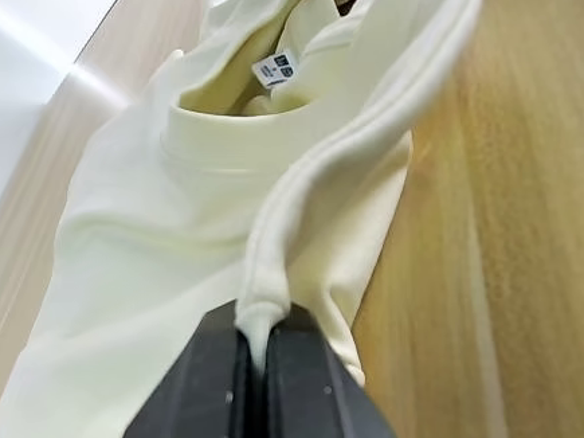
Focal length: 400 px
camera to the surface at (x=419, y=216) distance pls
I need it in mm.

133 millimeters

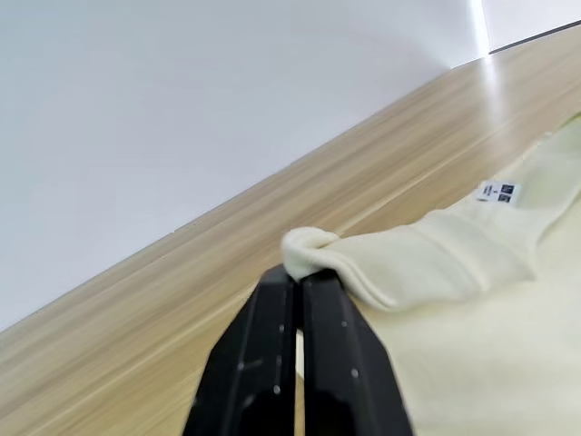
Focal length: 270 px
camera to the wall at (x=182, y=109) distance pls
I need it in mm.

499 millimeters

